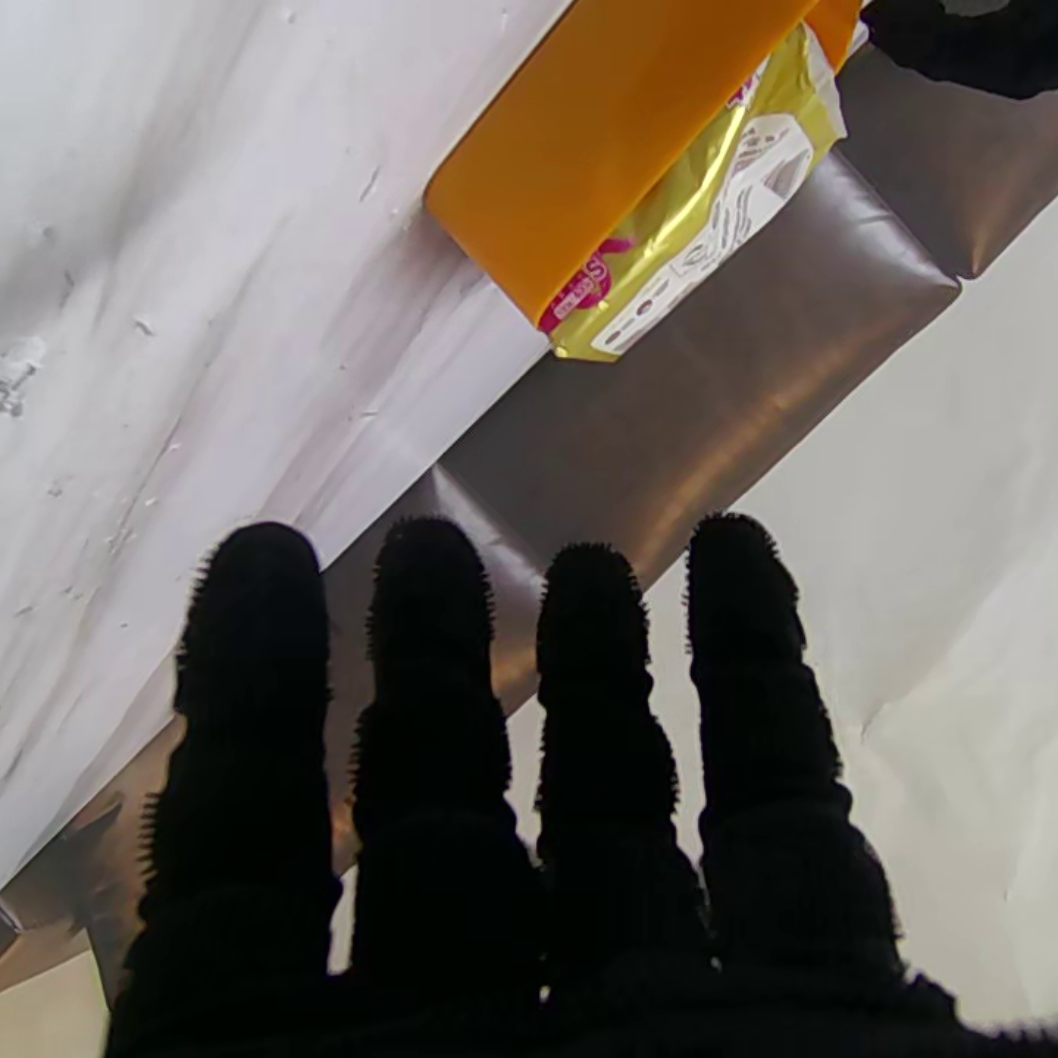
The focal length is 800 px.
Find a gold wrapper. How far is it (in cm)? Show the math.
Location: (733, 178)
Endpoints: (574, 358), (829, 70)
Apparent size = √((829 − 574)² + (358 − 70)²) = 385 px
True size ≈ 13.5 cm
Distance from the camera = focal length × true size ÷ apparent size = 800 × 13.5 ÷ 385 = 28.1 cm
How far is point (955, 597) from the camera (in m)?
0.603
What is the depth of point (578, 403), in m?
0.615
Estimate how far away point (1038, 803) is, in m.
0.593
